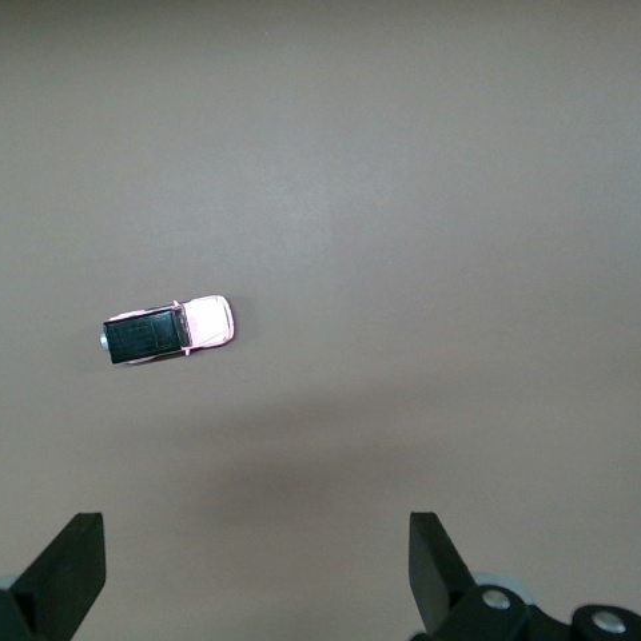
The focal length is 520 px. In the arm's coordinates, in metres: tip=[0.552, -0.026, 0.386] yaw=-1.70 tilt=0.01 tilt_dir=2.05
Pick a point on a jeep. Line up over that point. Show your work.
Jeep: pixel (168, 330)
Going straight down, the gripper lands at: (285, 349)
Error right in the picture ≈ -0.115 m
Error up in the picture ≈ 0.026 m
Picture right, in the arm's axes = (cos(yaw), sin(yaw)) = (cos(-1.70), sin(-1.70)) = (-0.129, -0.992)
Picture up, in the arm's axes = (-sin(yaw), cos(yaw)) = (0.992, -0.129)
Move = error right × picture right + error up × picture up = -0.115 × (-0.129, -0.992) + 0.026 × (0.992, -0.129) = (0.041, 0.111) m
Goal = tip + move = (0.552, -0.026) + (0.041, 0.111) = (0.593, 0.085) m
Length of the move = √(0.041² + 0.111²) = 0.118 m
Lined up before the move (within 0.02 m)? 0.118 ≥ 0.02, so no
